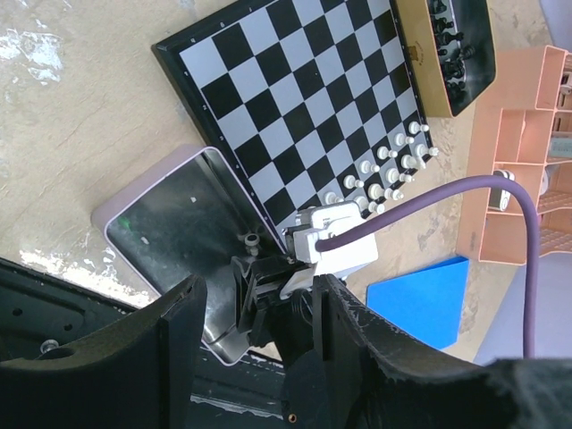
Need the farther of the spot at (429,264) and the spot at (368,127) from the camera. -> the spot at (429,264)
What's the additional depth of the spot at (365,150) compared with the spot at (133,126) (millimetres)? A rough figure will do. -> around 138 mm
Camera-wise, the spot at (72,75) or the spot at (391,53), which is closer? -> the spot at (72,75)
Along the viewing direction, how far away is the spot at (256,54) (millimetres)? A rough figure will do. -> around 357 mm
